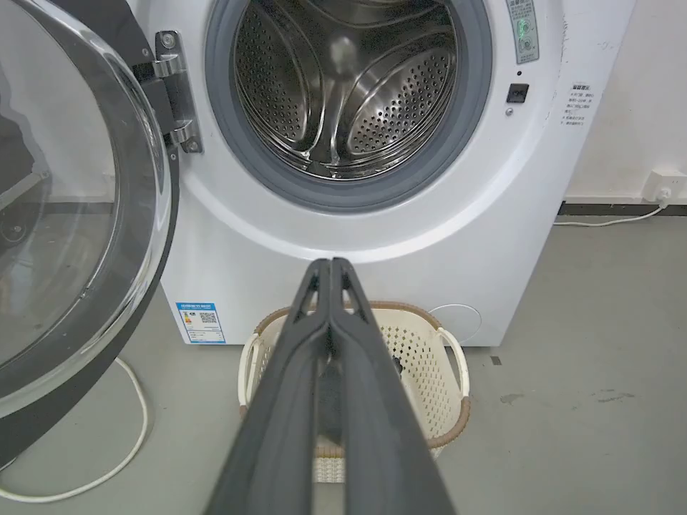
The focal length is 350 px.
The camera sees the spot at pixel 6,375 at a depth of 9.8 in.
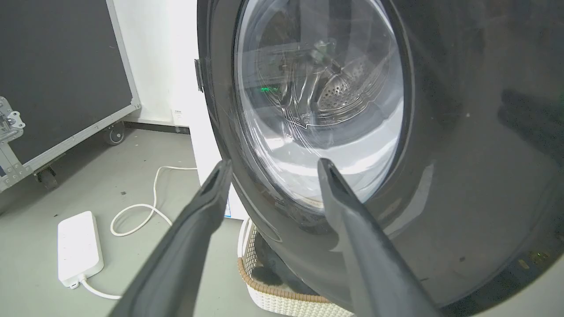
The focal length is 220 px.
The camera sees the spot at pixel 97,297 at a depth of 19.8 in.
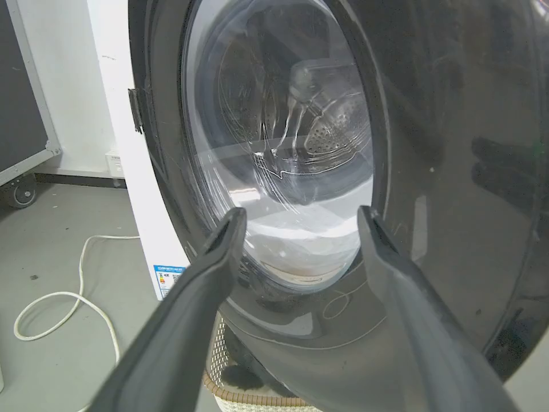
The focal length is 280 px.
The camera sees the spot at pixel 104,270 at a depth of 31.9 in.
